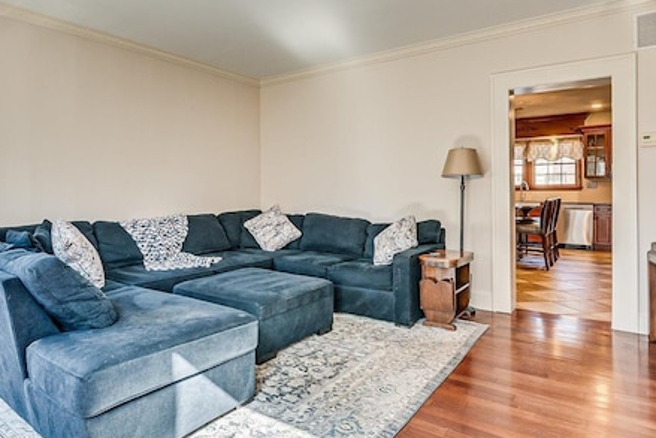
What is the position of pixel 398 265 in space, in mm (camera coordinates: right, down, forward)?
(542, 361, 3625)

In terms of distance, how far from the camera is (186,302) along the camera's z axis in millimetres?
2440

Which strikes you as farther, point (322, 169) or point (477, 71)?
point (322, 169)

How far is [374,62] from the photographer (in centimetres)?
473

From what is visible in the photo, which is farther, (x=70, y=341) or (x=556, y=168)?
(x=556, y=168)

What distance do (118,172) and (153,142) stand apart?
0.52m

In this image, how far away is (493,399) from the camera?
2.51 metres

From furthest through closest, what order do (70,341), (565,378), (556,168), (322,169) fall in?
1. (556,168)
2. (322,169)
3. (565,378)
4. (70,341)

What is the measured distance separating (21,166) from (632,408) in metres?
4.28

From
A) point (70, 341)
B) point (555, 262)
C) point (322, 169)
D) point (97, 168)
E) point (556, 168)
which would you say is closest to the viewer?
point (70, 341)

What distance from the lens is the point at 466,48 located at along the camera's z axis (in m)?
4.24

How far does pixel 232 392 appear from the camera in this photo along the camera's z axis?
7.28ft

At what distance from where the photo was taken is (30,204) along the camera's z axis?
3305 mm

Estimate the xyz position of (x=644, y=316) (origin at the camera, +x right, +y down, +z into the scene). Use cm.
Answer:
(240, 73, 371)

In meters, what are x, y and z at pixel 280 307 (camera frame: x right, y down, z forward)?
(-0.33, 0.58, 2.95)

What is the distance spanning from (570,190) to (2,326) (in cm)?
922

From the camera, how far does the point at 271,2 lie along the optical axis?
325 centimetres

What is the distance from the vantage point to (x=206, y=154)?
4.93 meters

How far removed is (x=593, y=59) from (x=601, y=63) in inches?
2.7

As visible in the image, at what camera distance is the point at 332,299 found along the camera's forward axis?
347 cm

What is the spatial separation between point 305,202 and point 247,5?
2.59 m

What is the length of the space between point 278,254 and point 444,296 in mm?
1619
